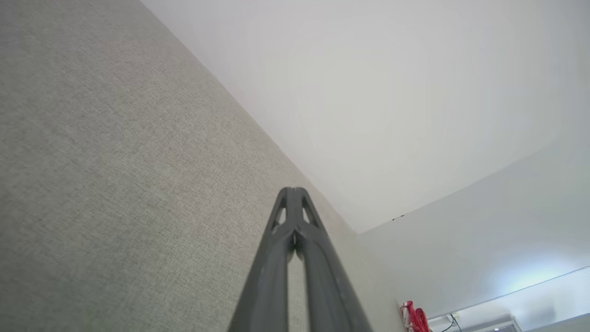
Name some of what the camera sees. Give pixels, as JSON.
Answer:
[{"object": "brighter bluish glow", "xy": [525, 276]}]

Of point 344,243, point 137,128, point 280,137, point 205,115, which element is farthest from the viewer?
point 280,137

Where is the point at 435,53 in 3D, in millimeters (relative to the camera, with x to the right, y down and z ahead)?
(335, -247, 545)

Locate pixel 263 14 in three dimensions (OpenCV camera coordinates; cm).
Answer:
(-7.3, -31.9, 51.1)

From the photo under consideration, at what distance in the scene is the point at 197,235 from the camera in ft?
0.660

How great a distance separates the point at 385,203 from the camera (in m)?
0.815

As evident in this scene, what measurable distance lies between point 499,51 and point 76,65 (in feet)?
2.605

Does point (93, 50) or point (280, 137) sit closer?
point (93, 50)

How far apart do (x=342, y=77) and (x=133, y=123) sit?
49.1 cm

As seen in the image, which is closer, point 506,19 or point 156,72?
point 156,72

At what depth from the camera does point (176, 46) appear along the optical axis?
0.371 meters

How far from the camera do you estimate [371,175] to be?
748 mm

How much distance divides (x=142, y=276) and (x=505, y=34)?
0.794m

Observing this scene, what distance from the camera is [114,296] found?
5.35 inches

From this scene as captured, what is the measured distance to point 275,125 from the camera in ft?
2.139

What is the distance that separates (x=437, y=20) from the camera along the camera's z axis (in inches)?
19.84

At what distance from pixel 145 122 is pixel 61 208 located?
0.109 m

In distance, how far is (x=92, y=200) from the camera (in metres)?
0.152
